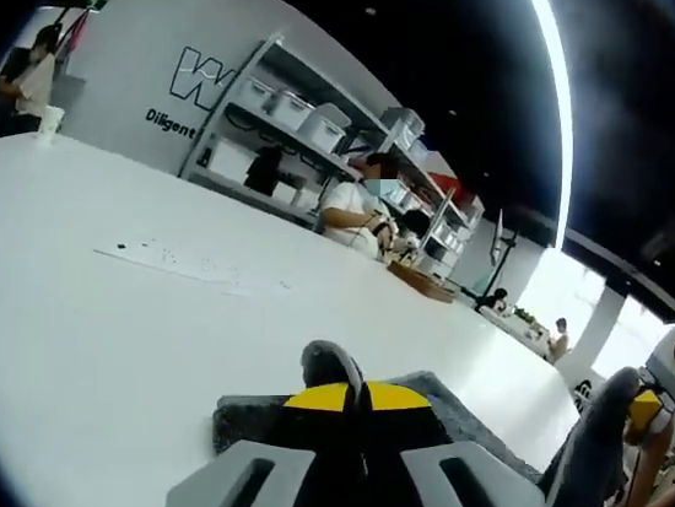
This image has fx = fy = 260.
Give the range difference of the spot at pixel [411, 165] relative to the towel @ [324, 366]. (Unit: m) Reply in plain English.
The depth gap between the towel @ [324, 366] and the farther spot at pixel [411, 165] is 2.78 metres.
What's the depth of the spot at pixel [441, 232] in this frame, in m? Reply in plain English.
The range from the camera to the spot at pixel [441, 232] is 3.79 metres.
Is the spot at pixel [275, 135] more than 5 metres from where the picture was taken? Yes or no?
No.
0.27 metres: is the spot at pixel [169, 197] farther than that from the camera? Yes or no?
Yes.
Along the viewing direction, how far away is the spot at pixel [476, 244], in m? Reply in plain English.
The spot at pixel [476, 244] sits 5.51 metres from the camera.
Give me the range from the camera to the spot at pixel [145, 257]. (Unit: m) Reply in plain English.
Relative to the camera, the spot at pixel [145, 257] sits at a depth of 0.22 metres.
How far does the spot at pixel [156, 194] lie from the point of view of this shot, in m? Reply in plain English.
In this image, the depth of the spot at pixel [156, 194] is roughly 0.43 metres.
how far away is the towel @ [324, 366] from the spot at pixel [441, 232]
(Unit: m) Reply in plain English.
The 3D distance between the spot at pixel [441, 232] and the towel @ [324, 366] comes to 4.02 metres.
